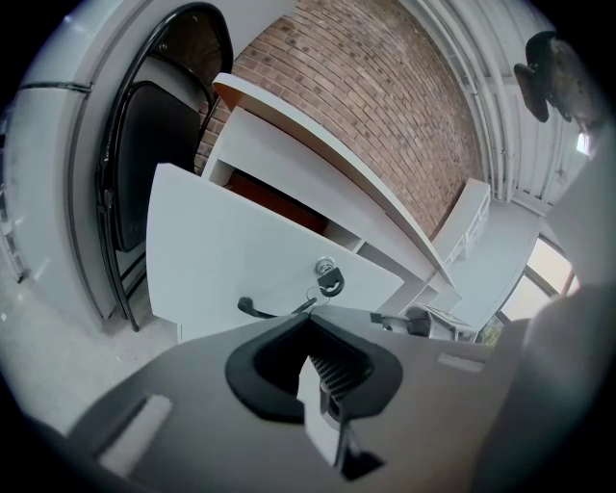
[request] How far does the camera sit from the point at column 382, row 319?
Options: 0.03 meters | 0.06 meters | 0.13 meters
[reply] 0.13 meters
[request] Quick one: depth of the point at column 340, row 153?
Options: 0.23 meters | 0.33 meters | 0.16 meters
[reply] 0.16 meters
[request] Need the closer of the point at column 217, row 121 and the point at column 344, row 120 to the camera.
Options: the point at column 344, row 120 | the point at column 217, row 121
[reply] the point at column 217, row 121
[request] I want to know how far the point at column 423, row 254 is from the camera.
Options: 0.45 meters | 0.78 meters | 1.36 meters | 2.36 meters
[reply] 0.45 meters
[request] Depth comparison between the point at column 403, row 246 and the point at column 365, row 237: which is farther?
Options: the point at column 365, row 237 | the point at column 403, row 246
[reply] the point at column 403, row 246
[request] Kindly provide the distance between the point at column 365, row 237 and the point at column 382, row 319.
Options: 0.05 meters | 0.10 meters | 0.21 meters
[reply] 0.21 meters
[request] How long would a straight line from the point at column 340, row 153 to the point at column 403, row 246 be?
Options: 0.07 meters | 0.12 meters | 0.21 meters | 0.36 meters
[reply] 0.36 meters
